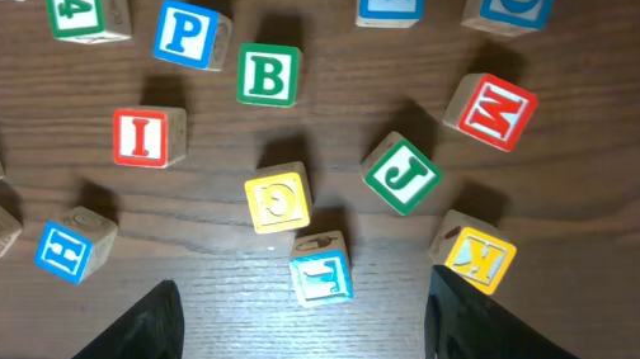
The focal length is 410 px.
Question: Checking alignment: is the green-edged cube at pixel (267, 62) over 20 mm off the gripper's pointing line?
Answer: yep

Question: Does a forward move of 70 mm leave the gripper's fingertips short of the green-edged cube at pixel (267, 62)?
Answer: yep

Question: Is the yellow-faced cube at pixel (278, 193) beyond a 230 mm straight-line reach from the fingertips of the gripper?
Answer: nope

